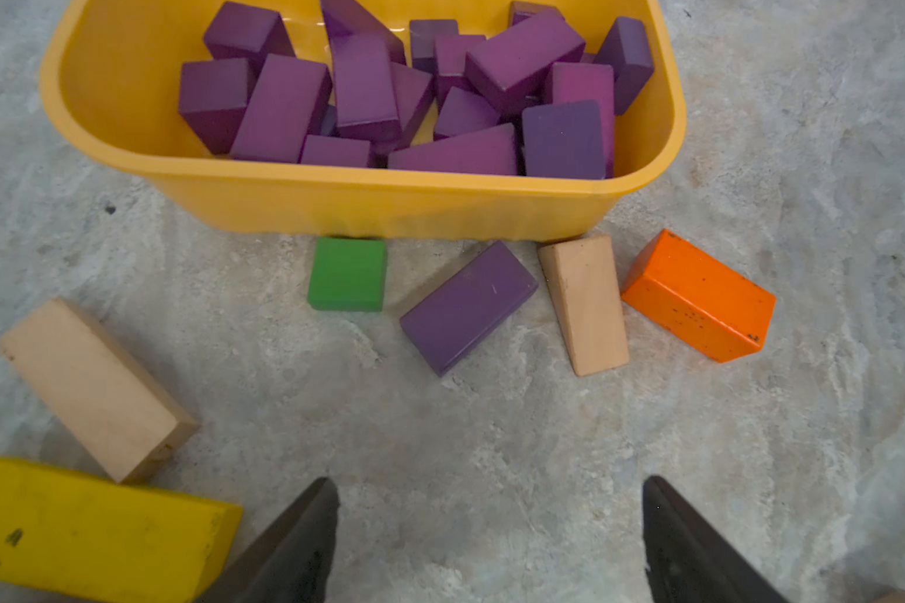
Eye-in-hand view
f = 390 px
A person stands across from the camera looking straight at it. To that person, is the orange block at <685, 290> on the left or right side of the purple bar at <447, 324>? left
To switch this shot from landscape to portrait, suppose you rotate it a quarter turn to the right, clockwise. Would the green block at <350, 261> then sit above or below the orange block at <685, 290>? above
